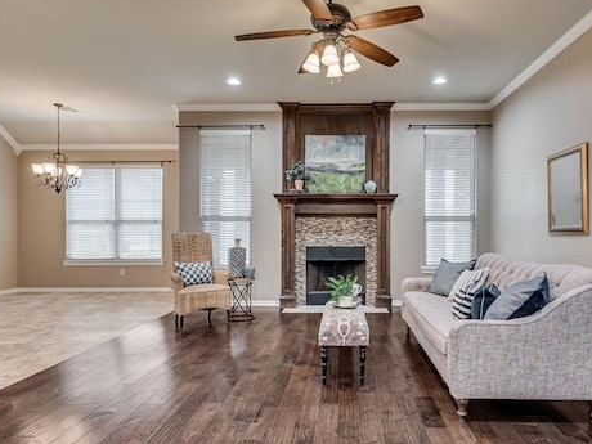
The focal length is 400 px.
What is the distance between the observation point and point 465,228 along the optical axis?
5.84 m

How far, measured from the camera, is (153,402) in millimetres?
2749

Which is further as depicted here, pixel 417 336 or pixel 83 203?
pixel 83 203

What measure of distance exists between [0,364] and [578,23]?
19.6 ft

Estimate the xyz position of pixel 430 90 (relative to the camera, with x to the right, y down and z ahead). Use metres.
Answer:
(1.87, -1.80, 5.34)

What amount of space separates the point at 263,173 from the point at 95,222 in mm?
4108

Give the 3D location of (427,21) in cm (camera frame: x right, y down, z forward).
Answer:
(121, -182, 354)

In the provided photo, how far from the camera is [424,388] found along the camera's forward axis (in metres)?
2.80

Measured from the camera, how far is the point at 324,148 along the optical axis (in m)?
6.09

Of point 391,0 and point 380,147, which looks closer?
point 391,0

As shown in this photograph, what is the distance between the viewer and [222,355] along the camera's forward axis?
3759mm

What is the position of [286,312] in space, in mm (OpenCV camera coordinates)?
(-116, 1319, 5802)

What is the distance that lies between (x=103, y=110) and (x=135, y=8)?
365 cm

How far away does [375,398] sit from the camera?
266 cm

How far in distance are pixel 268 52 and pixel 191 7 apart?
39.0 inches

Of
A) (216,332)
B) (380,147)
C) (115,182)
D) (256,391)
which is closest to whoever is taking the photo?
(256,391)

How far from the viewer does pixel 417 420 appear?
2312 mm

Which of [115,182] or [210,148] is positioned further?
[115,182]

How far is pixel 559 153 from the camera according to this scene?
12.5 feet

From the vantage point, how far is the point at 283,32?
9.79ft

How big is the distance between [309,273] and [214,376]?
3.04 metres

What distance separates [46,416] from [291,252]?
373cm

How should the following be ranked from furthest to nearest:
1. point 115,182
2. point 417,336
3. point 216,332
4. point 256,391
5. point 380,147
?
point 115,182 > point 380,147 > point 216,332 > point 417,336 > point 256,391
